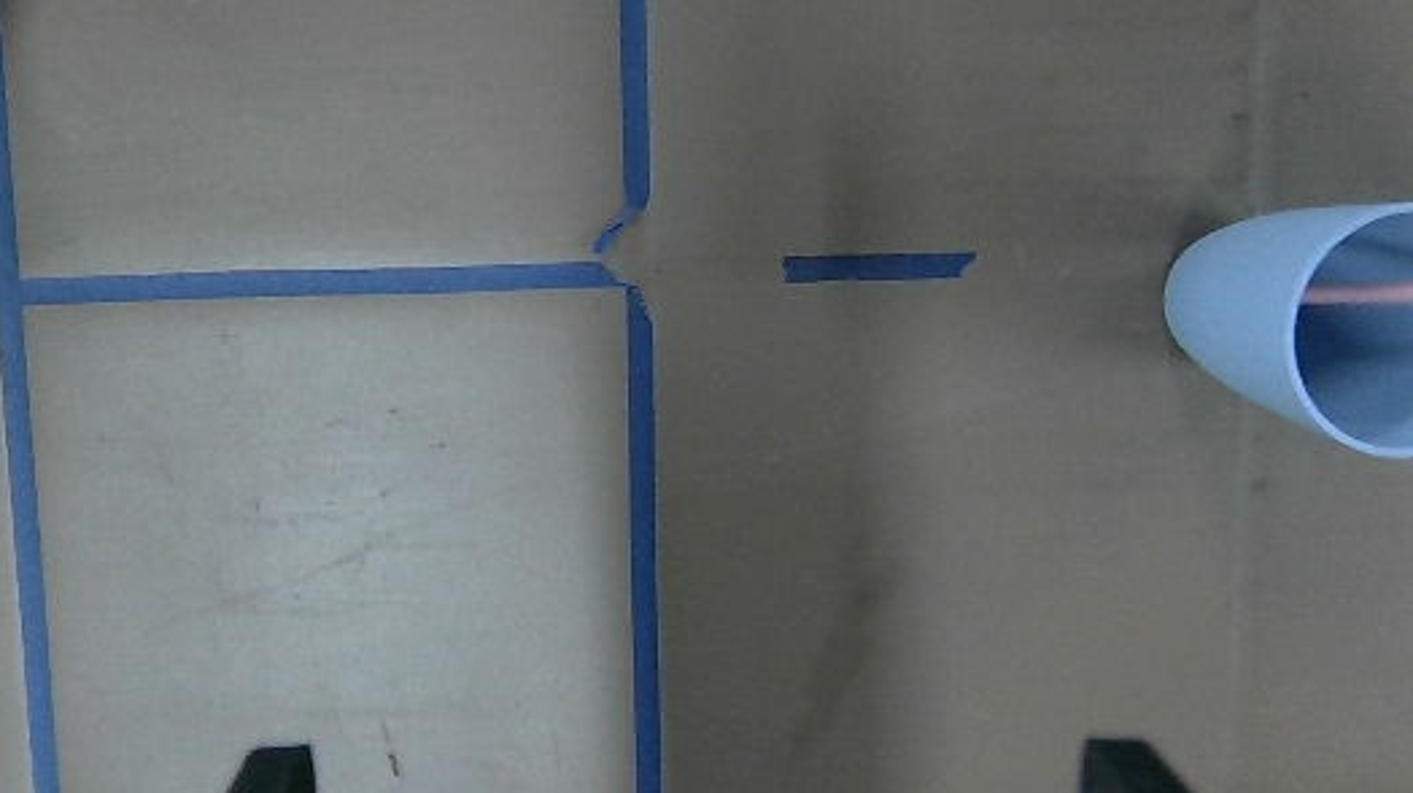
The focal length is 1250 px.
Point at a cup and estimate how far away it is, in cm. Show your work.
Pixel: (1360, 370)
Edges: (1314, 209), (1314, 430)
Size in pixels = 430 − 209 = 221 px
Physical size ≈ 7.2 cm
Depth = focal length × physical size / size in pixels = 1250 × 7.2 / 221 = 40.7 cm
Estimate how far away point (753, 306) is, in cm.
48.1
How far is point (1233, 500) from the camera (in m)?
0.49
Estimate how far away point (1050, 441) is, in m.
0.49
